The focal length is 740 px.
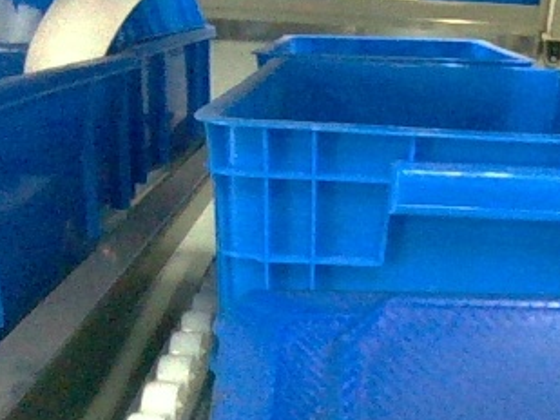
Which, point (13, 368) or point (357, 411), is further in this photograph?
point (13, 368)

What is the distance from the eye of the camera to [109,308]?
543 millimetres

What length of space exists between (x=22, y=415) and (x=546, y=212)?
0.30m

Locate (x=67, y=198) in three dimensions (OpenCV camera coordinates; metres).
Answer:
(-0.172, -0.008, 0.630)

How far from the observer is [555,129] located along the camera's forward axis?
0.77 meters

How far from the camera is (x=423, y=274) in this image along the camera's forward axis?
1.350 feet

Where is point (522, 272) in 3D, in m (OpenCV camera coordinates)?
(0.138, 0.035, 0.405)

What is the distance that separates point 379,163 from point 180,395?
0.19 m

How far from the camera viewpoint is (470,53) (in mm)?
1139

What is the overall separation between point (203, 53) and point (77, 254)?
571 millimetres

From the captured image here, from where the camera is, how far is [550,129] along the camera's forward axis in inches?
30.68

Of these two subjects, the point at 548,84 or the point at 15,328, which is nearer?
the point at 15,328

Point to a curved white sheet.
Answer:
[111,17]

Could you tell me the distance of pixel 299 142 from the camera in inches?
15.48

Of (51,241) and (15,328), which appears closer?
(15,328)

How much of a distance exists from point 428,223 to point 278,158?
3.50 inches

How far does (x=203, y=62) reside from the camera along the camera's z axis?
45.71 inches

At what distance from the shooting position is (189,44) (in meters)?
1.10
